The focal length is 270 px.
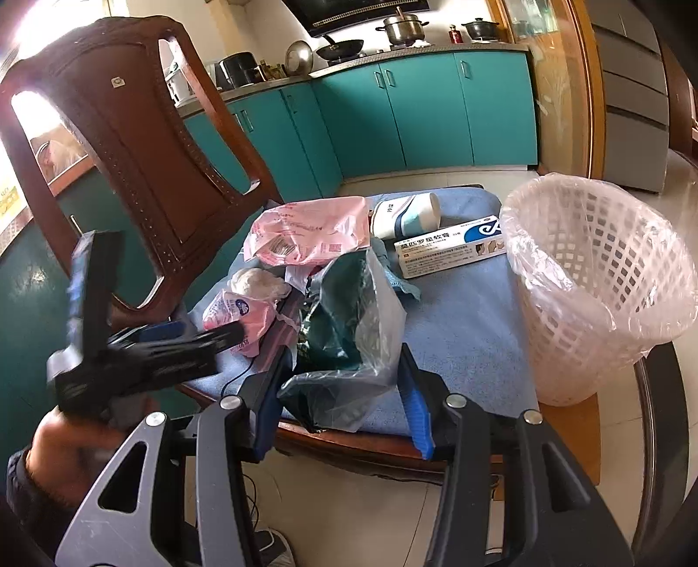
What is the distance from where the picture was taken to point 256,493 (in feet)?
1.608

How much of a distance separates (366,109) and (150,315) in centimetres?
151.3

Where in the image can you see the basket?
(597, 283)

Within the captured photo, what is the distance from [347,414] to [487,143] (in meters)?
1.638

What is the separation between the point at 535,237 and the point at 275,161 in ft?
3.389

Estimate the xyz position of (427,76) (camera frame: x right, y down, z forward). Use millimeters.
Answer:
(438, -1106, 1074)

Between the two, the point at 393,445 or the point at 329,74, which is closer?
the point at 393,445

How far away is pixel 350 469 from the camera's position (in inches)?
9.73

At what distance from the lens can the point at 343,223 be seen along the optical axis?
26.7cm

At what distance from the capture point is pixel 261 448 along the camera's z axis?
64 millimetres

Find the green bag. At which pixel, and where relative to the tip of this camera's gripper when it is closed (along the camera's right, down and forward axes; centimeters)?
(344, 322), offset (-0.2, -2.1, -2.5)

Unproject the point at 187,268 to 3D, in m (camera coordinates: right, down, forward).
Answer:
(-0.223, -0.020, 0.334)

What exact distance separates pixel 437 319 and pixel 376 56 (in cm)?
149.6

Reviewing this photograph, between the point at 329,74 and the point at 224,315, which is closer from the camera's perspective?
the point at 224,315

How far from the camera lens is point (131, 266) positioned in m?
0.515

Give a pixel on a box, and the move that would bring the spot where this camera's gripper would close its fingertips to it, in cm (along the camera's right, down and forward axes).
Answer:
[449,249], offset (11.3, -7.3, 14.7)

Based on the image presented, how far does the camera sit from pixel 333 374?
9.2 centimetres

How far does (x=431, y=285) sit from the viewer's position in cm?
27.5

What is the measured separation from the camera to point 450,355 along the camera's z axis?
0.208 metres

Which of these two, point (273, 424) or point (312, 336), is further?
point (312, 336)
